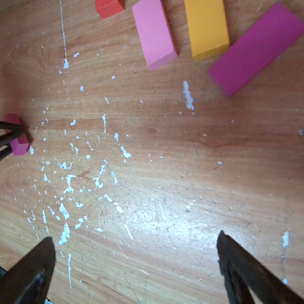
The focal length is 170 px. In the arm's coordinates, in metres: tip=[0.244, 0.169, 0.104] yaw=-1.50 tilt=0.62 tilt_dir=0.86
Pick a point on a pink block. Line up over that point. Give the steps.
Pink block: pixel (155, 34)
Where the gripper would land: (178, 198)
Gap right in the picture ≈ -0.020 m
Gap up in the picture ≈ 0.152 m
Picture right, in the arm's axes = (cos(yaw), sin(yaw)) = (cos(-1.50), sin(-1.50)) = (0.071, -0.997)
Picture up, in the arm's axes = (-sin(yaw), cos(yaw)) = (0.997, 0.071)
Move = gap right × picture right + gap up × picture up = -0.020 × (0.071, -0.997) + 0.152 × (0.997, 0.071) = (0.150, 0.031) m
Goal = tip + move = (0.244, 0.169) + (0.150, 0.031) = (0.394, 0.200) m
Length of the move = √(0.150² + 0.031²) = 0.153 m
Lined up already (within 0.02 m)? 0.153 ≥ 0.02, so no
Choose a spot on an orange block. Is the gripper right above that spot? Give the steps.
Orange block: pixel (206, 28)
Where the gripper would land: (178, 198)
Gap right in the picture ≈ 0.026 m
Gap up in the picture ≈ 0.145 m
Picture right, in the arm's axes = (cos(yaw), sin(yaw)) = (cos(-1.50), sin(-1.50)) = (0.071, -0.997)
Picture up, in the arm's axes = (-sin(yaw), cos(yaw)) = (0.997, 0.071)
Move = gap right × picture right + gap up × picture up = 0.026 × (0.071, -0.997) + 0.145 × (0.997, 0.071) = (0.146, -0.016) m
Goal = tip + move = (0.244, 0.169) + (0.146, -0.016) = (0.390, 0.153) m
Length of the move = √(0.146² + (-0.016)²) = 0.147 m
Lined up (within 0.02 m)? 0.147 ≥ 0.02, so no
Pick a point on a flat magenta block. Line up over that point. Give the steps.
Flat magenta block: pixel (256, 50)
Where the gripper would land: (178, 198)
Gap right in the picture ≈ 0.062 m
Gap up in the picture ≈ 0.120 m
Picture right, in the arm's axes = (cos(yaw), sin(yaw)) = (cos(-1.50), sin(-1.50)) = (0.071, -0.997)
Picture up, in the arm's axes = (-sin(yaw), cos(yaw)) = (0.997, 0.071)
Move = gap right × picture right + gap up × picture up = 0.062 × (0.071, -0.997) + 0.120 × (0.997, 0.071) = (0.124, -0.053) m
Goal = tip + move = (0.244, 0.169) + (0.124, -0.053) = (0.368, 0.116) m
Length of the move = √(0.124² + (-0.053)²) = 0.135 m
Lined up already (within 0.02 m)? 0.135 ≥ 0.02, so no
